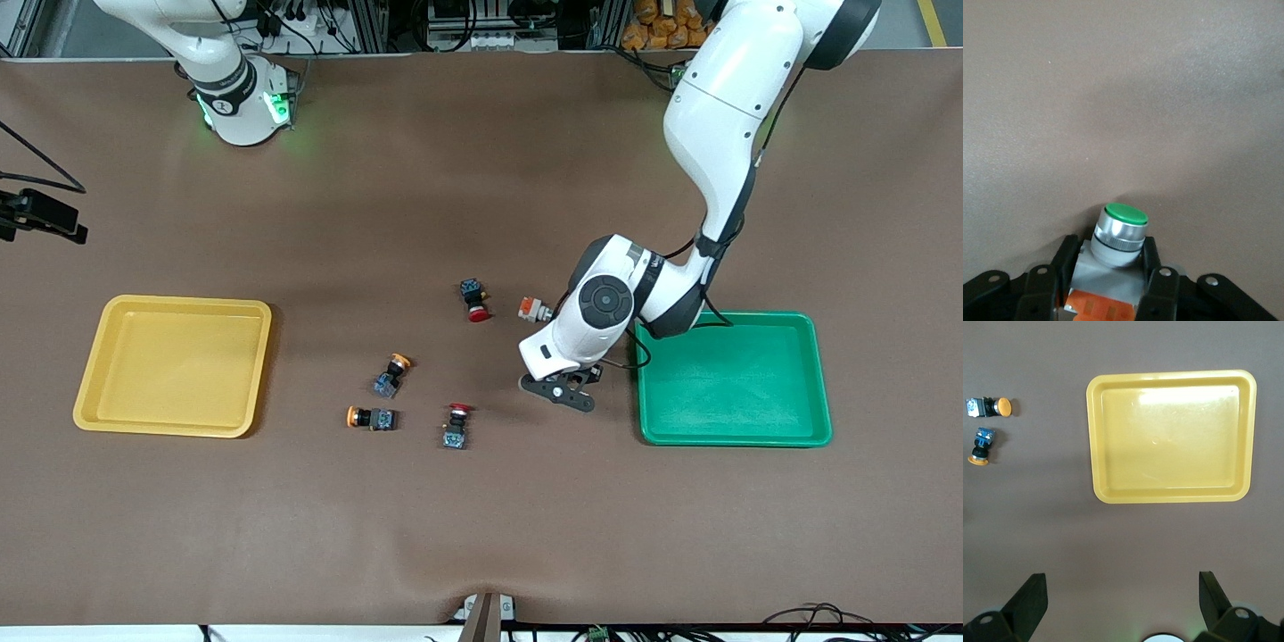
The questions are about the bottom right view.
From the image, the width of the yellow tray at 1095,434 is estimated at 33cm.
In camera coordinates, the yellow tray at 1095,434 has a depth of 54cm.
